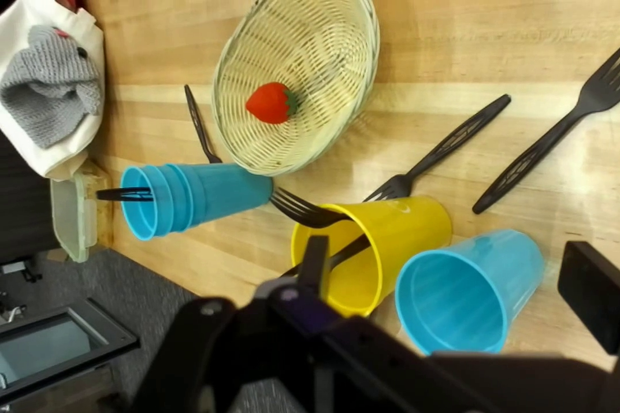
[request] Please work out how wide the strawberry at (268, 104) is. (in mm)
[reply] The strawberry at (268, 104): about 45 mm.
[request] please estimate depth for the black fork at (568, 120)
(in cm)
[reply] I'd say 30.8 cm.
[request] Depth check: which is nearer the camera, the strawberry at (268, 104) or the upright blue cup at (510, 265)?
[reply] It looks like the upright blue cup is nearer.
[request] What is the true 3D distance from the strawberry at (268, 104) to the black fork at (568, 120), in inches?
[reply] Around 11.4 in, point to point.
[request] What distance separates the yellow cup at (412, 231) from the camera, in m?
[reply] Looks like 0.324 m.
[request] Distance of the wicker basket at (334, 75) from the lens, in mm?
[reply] It's about 433 mm away.
